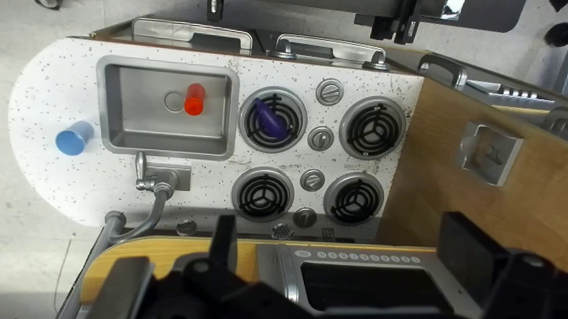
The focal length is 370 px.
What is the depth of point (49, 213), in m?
1.385
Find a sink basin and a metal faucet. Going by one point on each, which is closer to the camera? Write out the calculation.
Sink basin: at (147, 124), depth ≈ 76.5 cm
Metal faucet: at (163, 182), depth ≈ 69.2 cm
Compare the depths: 69.2 < 76.5
Answer: metal faucet
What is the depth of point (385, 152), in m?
0.757
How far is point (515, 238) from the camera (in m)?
0.466
